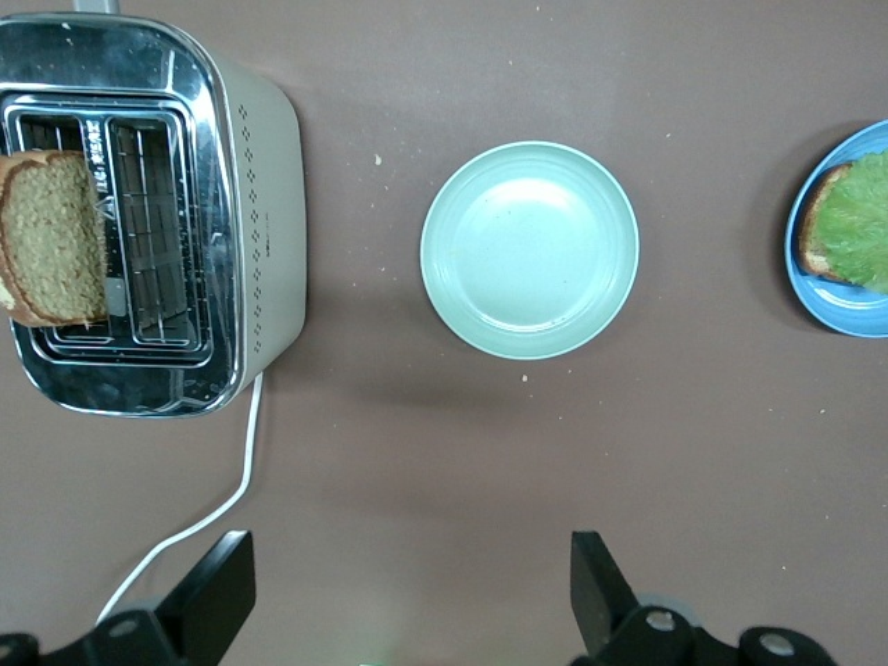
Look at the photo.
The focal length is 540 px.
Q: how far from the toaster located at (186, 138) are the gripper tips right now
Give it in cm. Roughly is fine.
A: 28 cm.
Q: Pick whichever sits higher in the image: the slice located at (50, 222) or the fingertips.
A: The slice located at (50, 222).
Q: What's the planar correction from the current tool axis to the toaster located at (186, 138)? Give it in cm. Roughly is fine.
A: 15 cm left; 17 cm up.
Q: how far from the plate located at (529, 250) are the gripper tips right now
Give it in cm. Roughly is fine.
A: 38 cm.
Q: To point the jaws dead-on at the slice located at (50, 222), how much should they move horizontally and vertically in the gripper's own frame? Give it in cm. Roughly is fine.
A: 23 cm left; 12 cm up.
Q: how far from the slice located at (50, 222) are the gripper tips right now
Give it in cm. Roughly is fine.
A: 30 cm.
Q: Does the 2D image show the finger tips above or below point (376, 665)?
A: Above.
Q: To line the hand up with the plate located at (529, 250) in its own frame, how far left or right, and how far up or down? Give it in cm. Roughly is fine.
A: 9 cm right; 12 cm up.
